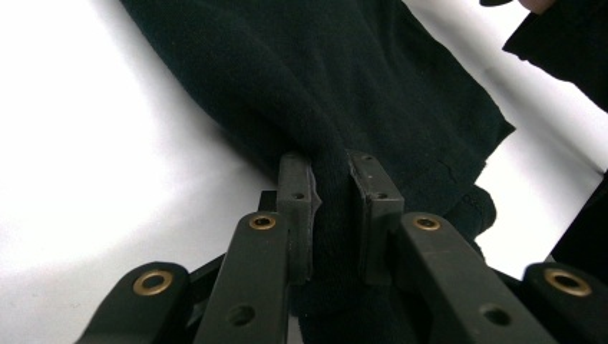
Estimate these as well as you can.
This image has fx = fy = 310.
Query: Can you measure the surface at x=354, y=101 to the white table at x=86, y=144? In mm, please. Roughly is fine. Use a full sentence.
Result: As the crow flies, the surface at x=354, y=101 to the white table at x=86, y=144 is 134 mm.
Query: Which is at a greater distance from the camera, the black cloth at x=344, y=92 or the white table at x=86, y=144? Use a full sentence.
Result: Checking the black cloth at x=344, y=92 against the white table at x=86, y=144, the farther from the camera turns out to be the black cloth.
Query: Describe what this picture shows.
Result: A dark gripper with brass-coloured fittings has its jaws around a fold of dark cloth lying on a white surface.
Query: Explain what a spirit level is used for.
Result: A spirit level is used to check whether a surface is perfectly horizontal or vertical.
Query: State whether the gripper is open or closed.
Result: The gripper is partly closed, with its jaws on either side of a bunched fold of cloth.
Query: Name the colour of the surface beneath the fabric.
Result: White
Query: Verify: the surface at x=354, y=101 has smaller depth from the camera than the surface at x=33, y=171. Yes or no?
Result: No
